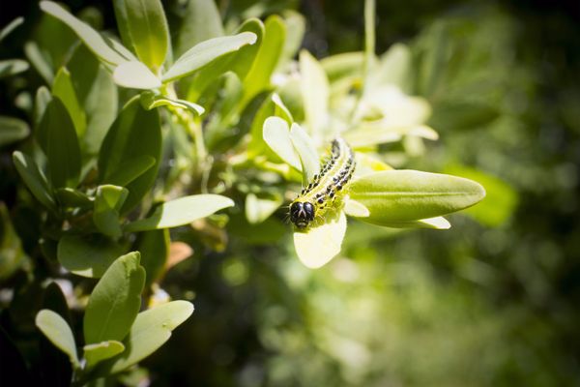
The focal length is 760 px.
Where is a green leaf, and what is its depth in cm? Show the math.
Pixel: (413, 195)
Opposite edges: (350, 196), (484, 193)
Size in pixels = √((484 - 350)² + (196 - 193)²) = 134 px
Actual size ≈ 2.3 cm
Distance = focal length × actual size / size in pixels = 760 × 2.3 / 134 = 13.0 cm
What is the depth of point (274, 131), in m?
0.128
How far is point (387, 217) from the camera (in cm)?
13.3
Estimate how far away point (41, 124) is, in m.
0.151
